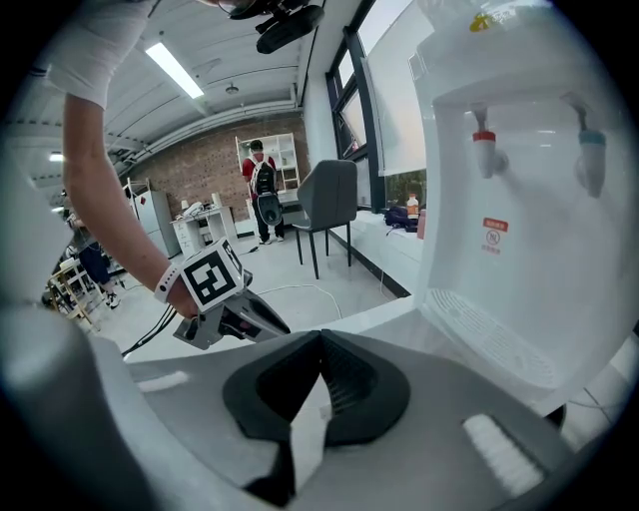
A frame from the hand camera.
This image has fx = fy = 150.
<question>If I'm looking through this camera, how far away is the point at 244,220?
Options: 3.13 metres | 1.96 metres | 0.77 metres | 1.22 metres</question>
<answer>3.13 metres</answer>
<question>If I'm looking through this camera, how far away is the point at 222,171?
Options: 2.65 metres | 4.60 metres</question>
<answer>2.65 metres</answer>
<question>If I'm looking through this camera, how far away is the point at 399,218?
Options: 0.86 metres | 1.85 metres</question>
<answer>0.86 metres</answer>
<question>If I'm looking through this camera, how far away is the point at 224,334?
Options: 0.19 metres | 0.42 metres</question>
<answer>0.19 metres</answer>
